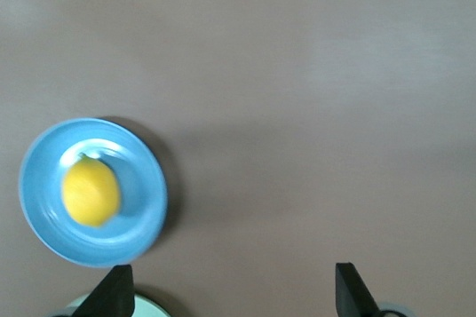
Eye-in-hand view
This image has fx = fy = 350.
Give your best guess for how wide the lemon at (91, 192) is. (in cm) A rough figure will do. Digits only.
7
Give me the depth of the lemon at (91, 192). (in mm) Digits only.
387
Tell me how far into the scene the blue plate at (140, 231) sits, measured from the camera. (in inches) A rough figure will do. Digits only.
17
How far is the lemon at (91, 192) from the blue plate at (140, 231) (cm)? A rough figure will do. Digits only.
9
